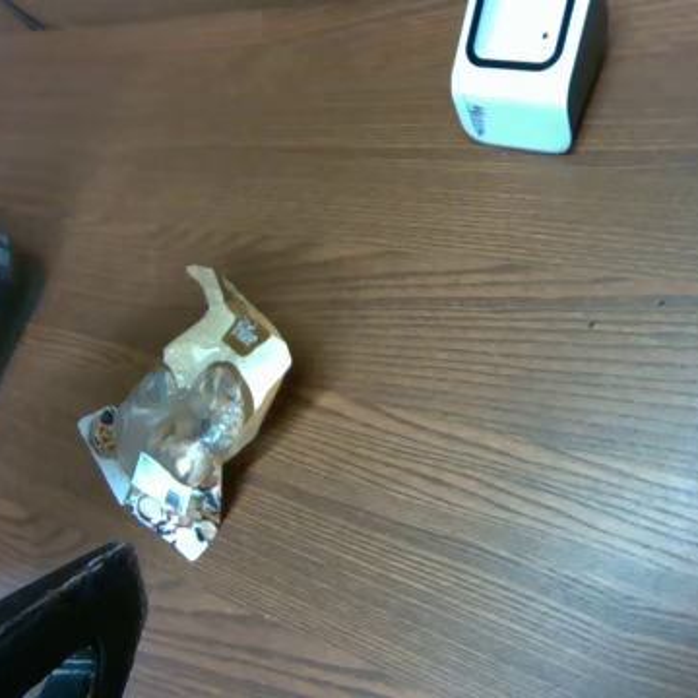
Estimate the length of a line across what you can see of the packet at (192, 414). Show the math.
True size ≈ 17.9 cm
Edge pixels: (126, 508), (263, 315)
Size in pixels = √((263 − 126)² + (508 − 315)²) = 237 px
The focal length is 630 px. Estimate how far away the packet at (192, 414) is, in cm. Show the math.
Distance = focal length × true size ÷ size in pixels = 630 × 17.9 ÷ 237 = 47.6 cm
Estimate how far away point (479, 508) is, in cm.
40.5
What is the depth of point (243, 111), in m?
0.61
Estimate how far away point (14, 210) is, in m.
0.71
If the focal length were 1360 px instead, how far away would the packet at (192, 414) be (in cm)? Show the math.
Distance = focal length × true size ÷ size in pixels = 1360 × 17.9 ÷ 237 = 102.7 cm
